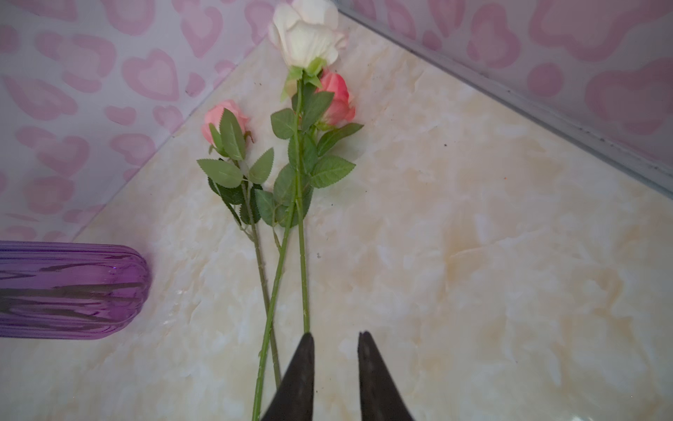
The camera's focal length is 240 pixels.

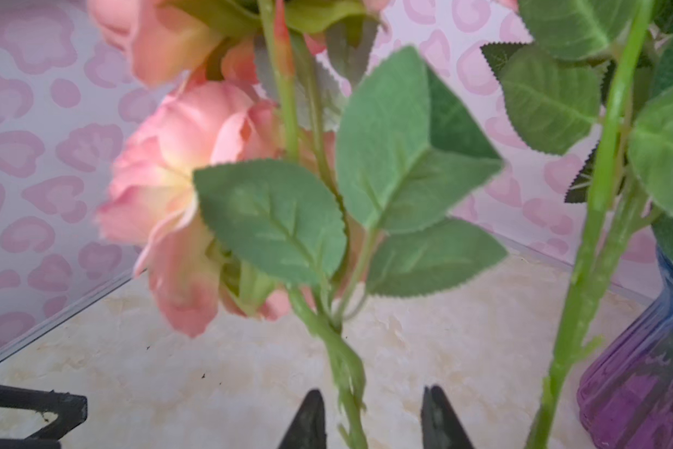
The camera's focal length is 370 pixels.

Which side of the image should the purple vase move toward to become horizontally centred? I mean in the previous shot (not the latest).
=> right
